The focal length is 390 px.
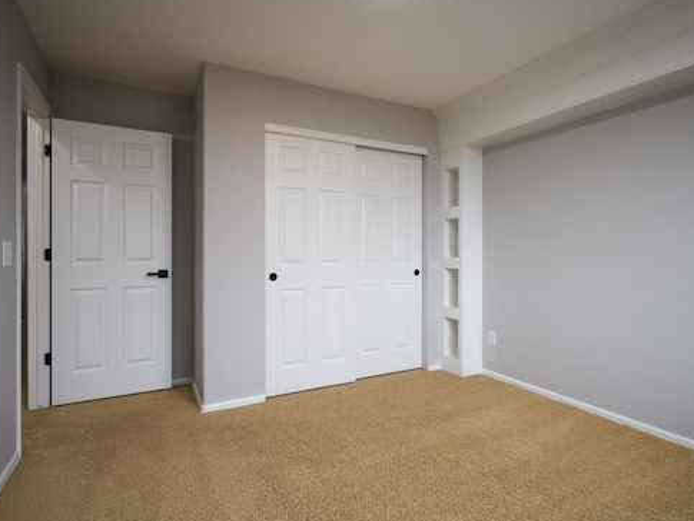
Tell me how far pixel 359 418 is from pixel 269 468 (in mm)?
756

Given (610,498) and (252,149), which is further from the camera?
(252,149)

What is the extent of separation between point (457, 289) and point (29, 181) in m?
3.49

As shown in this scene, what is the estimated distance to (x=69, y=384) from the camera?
9.52ft

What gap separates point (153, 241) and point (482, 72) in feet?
9.30

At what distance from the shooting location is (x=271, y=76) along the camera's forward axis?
294 cm

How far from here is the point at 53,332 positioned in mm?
2868

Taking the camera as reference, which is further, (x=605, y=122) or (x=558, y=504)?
(x=605, y=122)

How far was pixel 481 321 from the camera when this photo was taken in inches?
138

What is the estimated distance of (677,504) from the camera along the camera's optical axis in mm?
1599

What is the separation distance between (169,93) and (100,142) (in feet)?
2.29

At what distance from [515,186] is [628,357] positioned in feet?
5.01

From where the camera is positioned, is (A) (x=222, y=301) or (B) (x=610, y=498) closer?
(B) (x=610, y=498)

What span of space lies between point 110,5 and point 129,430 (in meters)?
2.43

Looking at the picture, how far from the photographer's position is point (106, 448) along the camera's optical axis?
7.28 feet

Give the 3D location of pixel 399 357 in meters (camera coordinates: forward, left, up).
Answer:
(3.58, -0.51, -0.90)

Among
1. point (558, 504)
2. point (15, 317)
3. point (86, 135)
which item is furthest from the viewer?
point (86, 135)

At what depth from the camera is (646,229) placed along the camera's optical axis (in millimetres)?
2297

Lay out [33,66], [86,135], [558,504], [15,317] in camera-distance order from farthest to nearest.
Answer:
[86,135] > [33,66] > [15,317] > [558,504]

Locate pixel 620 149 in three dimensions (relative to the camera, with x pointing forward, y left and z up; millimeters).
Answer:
(2435, -1794, 724)

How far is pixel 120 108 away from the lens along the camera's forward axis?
10.3ft

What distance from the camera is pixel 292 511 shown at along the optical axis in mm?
1638

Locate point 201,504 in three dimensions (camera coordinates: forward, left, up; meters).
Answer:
(1.71, 0.62, -1.06)
